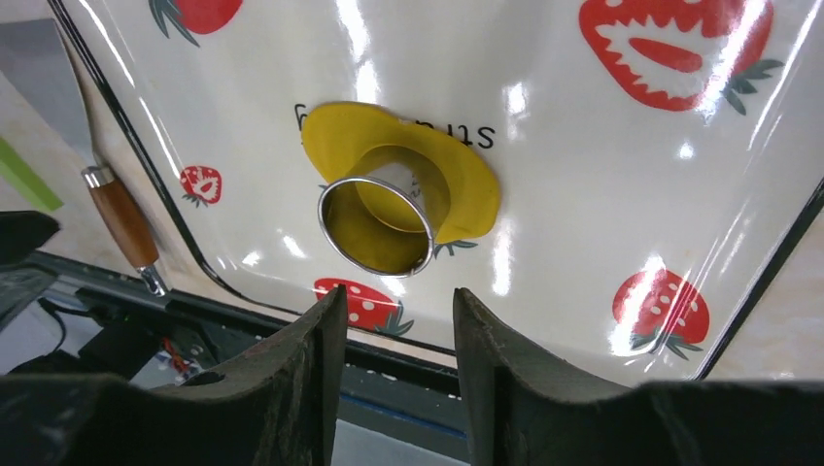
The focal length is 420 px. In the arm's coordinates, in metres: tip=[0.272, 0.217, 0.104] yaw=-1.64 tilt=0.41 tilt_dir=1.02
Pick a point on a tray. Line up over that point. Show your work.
Tray: pixel (634, 106)
Spot straight below the gripper: (464, 178)
Error right in the picture ≈ 0.064 m
Error up in the picture ≈ 0.047 m
Picture right, in the arm's axes = (cos(yaw), sin(yaw)) = (cos(-1.64), sin(-1.64)) = (-0.069, -0.998)
Picture up, in the arm's axes = (-sin(yaw), cos(yaw)) = (0.998, -0.069)
Move = error right × picture right + error up × picture up = 0.064 × (-0.069, -0.998) + 0.047 × (0.998, -0.069) = (0.042, -0.067) m
Goal = tip + move = (0.272, 0.217) + (0.042, -0.067) = (0.314, 0.150) m
Distance to move = √(0.042² + (-0.067)²) = 0.079 m
Lined up before moving (within 0.02 m)? 0.079 ≥ 0.02, so no
